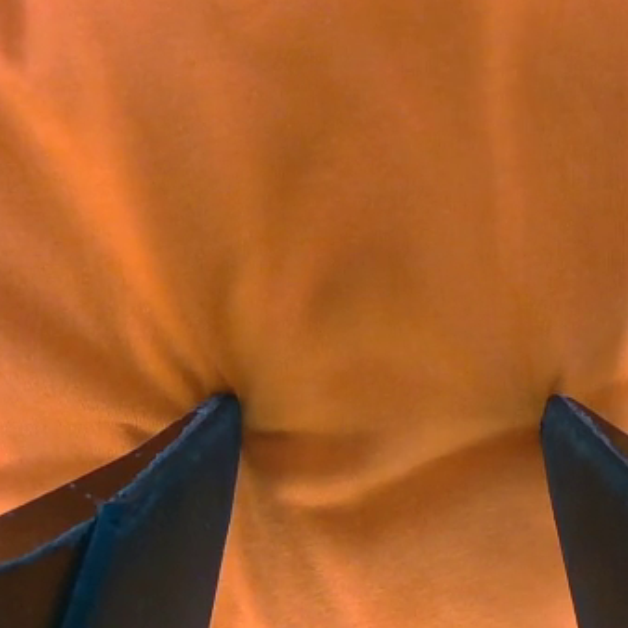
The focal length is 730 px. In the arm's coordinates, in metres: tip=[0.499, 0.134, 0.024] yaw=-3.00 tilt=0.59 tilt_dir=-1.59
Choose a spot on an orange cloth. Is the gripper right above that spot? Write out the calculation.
Orange cloth: at (396, 155)
Going straight down, the gripper lands at: (387, 409)
Gap right in the picture ≈ 0.003 m
Gap up in the picture ≈ 0.051 m
Picture right, in the arm's axes = (cos(yaw), sin(yaw)) = (cos(-3.00), sin(-3.00)) = (-0.990, -0.141)
Picture up, in the arm's axes = (-sin(yaw), cos(yaw)) = (0.141, -0.990)
Move = gap right × picture right + gap up × picture up = 0.003 × (-0.990, -0.141) + 0.051 × (0.141, -0.990) = (0.004, -0.051) m
New position = tip + move = (0.499, 0.134) + (0.004, -0.051) = (0.503, 0.083) m
Distance to move = √(0.004² + (-0.051)²) = 0.051 m
Lined up (within 0.02 m)? 0.051 ≥ 0.02, so no
